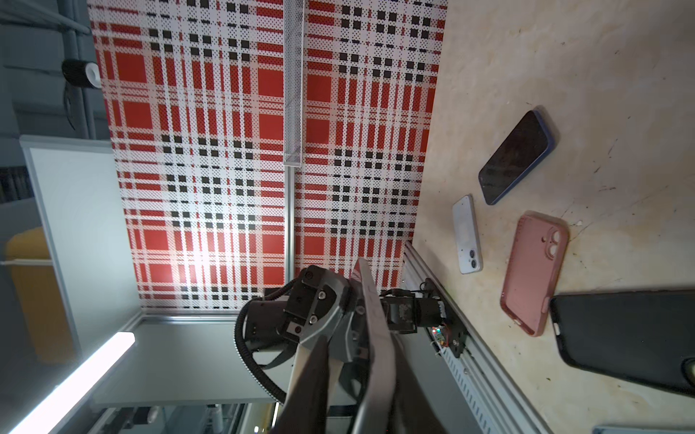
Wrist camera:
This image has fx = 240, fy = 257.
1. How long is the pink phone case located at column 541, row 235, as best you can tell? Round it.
Roughly 16cm at its longest.
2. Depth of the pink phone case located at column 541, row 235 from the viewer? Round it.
That's 33cm.
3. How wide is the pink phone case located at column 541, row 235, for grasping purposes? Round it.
About 8cm across.
